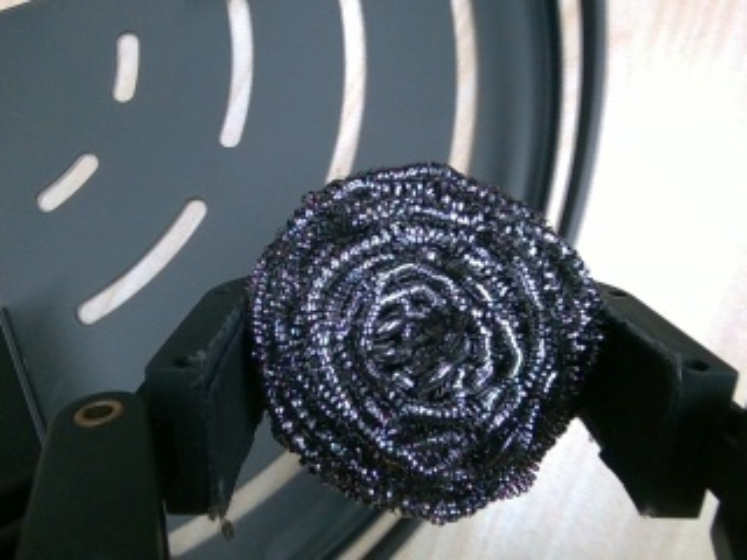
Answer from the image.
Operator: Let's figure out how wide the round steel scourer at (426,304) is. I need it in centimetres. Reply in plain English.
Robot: The round steel scourer at (426,304) measures 5.6 cm across.
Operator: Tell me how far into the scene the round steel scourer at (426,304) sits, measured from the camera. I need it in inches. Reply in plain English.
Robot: Seen from the camera, the round steel scourer at (426,304) lies at a depth of 3.0 in.
